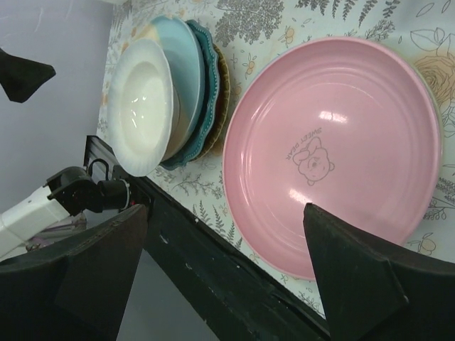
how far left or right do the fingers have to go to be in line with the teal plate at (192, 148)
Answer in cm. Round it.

4 centimetres left

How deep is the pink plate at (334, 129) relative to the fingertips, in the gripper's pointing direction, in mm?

about 99 millimetres

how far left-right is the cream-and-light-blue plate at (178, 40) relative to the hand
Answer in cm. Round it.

7 centimetres left

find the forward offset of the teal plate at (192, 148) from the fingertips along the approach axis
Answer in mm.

about 174 millimetres

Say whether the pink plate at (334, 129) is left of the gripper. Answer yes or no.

no

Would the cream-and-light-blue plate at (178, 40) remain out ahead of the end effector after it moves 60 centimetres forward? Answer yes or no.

no

